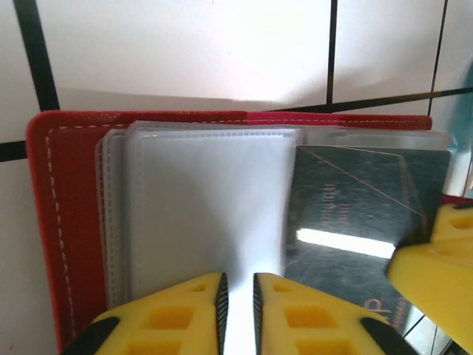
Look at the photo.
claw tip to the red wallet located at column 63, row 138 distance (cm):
6.6
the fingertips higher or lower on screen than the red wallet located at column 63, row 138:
lower
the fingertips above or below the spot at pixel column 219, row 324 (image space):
above
